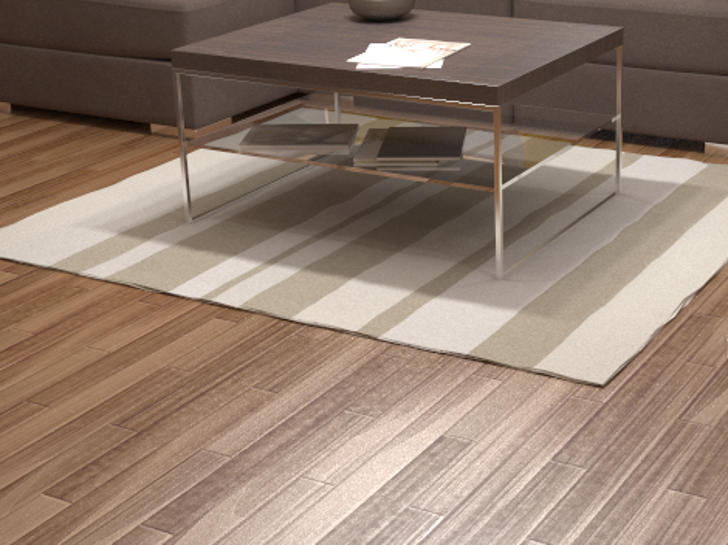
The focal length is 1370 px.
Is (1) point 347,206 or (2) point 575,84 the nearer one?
(1) point 347,206

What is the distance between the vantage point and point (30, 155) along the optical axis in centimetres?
518

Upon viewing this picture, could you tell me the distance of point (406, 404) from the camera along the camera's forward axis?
124 inches

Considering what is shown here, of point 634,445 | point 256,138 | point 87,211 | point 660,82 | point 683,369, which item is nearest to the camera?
point 634,445

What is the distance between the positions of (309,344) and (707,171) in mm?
1828

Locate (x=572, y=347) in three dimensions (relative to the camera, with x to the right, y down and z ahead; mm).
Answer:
(510, 184, 3349)

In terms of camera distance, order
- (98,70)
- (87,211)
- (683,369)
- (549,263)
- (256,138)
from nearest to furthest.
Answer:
(683,369), (549,263), (256,138), (87,211), (98,70)

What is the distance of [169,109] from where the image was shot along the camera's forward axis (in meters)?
5.25

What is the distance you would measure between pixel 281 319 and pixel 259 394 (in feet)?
1.40

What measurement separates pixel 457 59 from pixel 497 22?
1.80 feet

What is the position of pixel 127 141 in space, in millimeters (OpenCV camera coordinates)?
(-892, -500, 5300)

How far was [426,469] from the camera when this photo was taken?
2.86 m

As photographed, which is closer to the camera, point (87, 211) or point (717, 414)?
point (717, 414)

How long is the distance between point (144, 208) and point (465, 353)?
1.56 metres

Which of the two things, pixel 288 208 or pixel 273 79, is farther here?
pixel 288 208

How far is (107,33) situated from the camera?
5295 mm

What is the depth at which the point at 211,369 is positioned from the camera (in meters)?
3.37

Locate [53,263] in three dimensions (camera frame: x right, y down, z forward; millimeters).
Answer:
(-891, -29, 4076)

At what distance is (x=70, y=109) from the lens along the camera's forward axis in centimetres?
554

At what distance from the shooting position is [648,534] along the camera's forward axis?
2584 mm

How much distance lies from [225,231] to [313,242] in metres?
0.30

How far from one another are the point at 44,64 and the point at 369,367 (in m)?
2.76

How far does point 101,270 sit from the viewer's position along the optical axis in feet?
13.2
